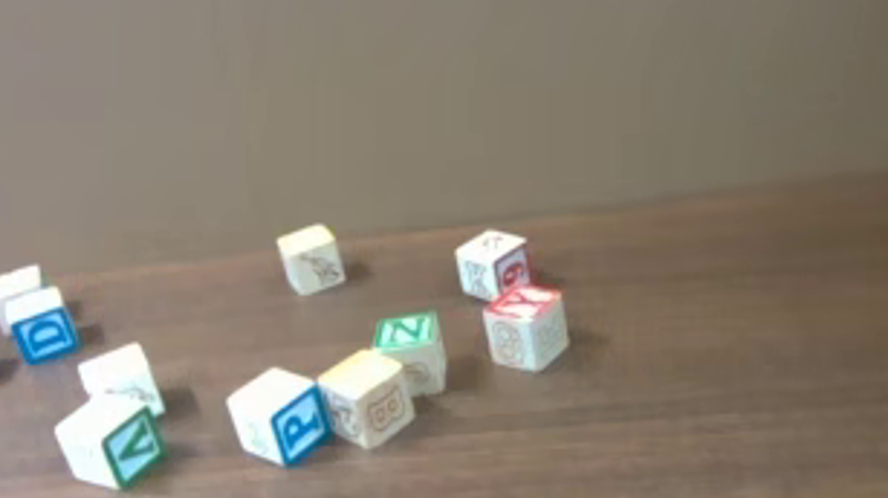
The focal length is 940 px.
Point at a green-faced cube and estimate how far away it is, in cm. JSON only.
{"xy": [409, 340], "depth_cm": 45.4}
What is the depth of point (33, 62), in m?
0.604
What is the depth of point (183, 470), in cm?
43.3
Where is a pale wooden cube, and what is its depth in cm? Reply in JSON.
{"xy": [365, 383], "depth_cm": 42.6}
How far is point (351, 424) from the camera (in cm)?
42.9
